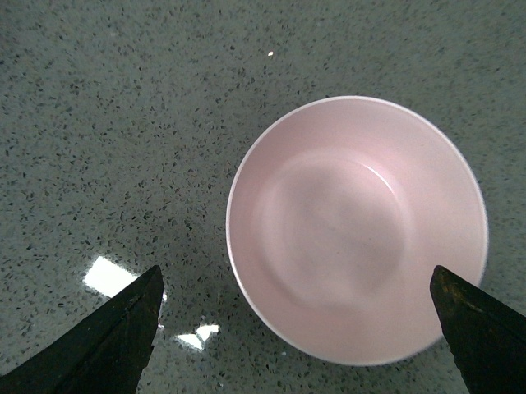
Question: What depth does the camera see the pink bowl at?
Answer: 18.9 centimeters

